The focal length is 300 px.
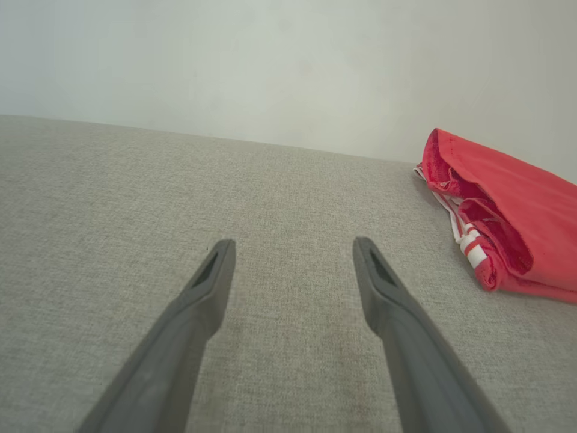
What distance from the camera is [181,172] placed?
0.828 feet

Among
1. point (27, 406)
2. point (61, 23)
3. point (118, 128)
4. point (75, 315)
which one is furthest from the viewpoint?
point (61, 23)

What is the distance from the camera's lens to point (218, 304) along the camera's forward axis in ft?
0.29

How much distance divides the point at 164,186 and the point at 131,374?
187mm

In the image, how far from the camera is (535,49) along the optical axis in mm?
413

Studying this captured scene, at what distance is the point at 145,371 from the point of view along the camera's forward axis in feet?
0.20

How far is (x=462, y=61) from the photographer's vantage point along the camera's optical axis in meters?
0.43

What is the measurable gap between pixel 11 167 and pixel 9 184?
0.03 metres

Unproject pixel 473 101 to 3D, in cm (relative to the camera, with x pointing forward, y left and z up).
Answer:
(46.0, -29.7, 18.6)

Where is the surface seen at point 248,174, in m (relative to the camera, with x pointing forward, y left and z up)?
(0.264, 0.035, 0.038)

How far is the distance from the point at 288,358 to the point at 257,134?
446 millimetres

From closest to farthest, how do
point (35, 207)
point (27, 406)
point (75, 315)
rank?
point (27, 406) < point (75, 315) < point (35, 207)

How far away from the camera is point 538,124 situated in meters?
0.47

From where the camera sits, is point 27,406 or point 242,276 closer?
point 27,406

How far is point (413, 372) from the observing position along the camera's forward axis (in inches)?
2.35

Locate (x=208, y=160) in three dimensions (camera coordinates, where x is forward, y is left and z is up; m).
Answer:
(0.279, 0.073, 0.051)

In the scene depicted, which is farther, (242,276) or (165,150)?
(165,150)

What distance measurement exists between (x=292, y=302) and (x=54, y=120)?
330 mm

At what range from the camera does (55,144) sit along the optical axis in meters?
0.27

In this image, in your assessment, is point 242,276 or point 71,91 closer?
point 242,276

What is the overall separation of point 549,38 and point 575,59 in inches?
2.32

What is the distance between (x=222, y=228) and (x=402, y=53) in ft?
1.34

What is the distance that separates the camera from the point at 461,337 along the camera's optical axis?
145mm
